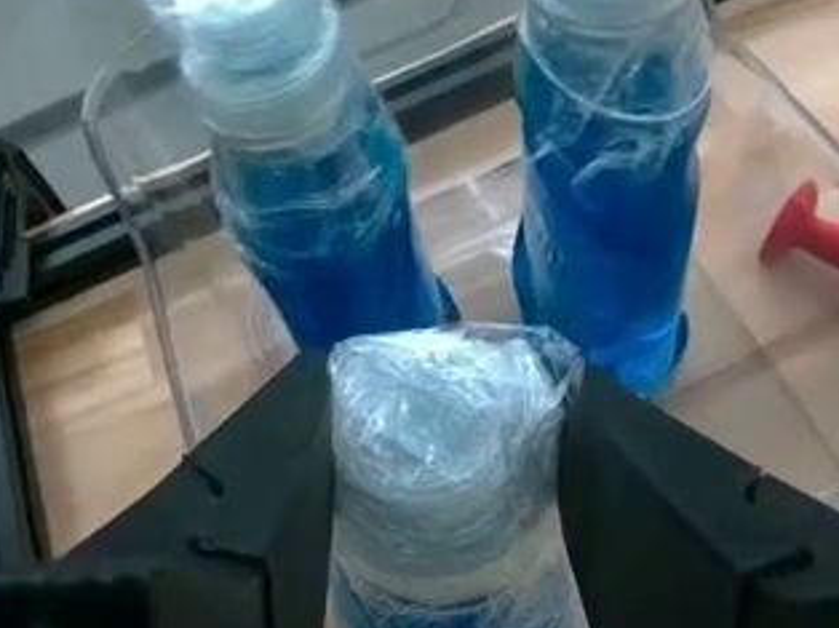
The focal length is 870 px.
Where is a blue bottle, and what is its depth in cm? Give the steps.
Location: (615, 44)
Edge pixels: (520, 91), (707, 101)
Size in pixels = sqrt((707 - 520)^2 + (101 - 91)^2) = 187 px
Real size ≈ 3.7 cm
Distance from the camera = focal length * real size / size in pixels = 870 * 3.7 / 187 = 17.2 cm
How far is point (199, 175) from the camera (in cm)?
32.4
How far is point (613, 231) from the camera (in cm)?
18.6
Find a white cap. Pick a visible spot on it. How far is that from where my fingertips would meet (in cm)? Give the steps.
Where the fingertips would meet: at (456, 400), depth ≈ 11.0 cm
White cap: at (252, 4), depth ≈ 14.4 cm
Ahead = object depth - fingertip depth = 14.4 - 11.0 = 3.4 cm
Right of the fingertips ≈ -3.1 cm
Down from the fingertips ≈ -6.0 cm
Total distance = sqrt(ahead^2 + right^2 + down^2) = sqrt(3.4^2 + (-3.1)^2 + (-6.0)^2) = 7.6 cm
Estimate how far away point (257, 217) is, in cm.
17.0
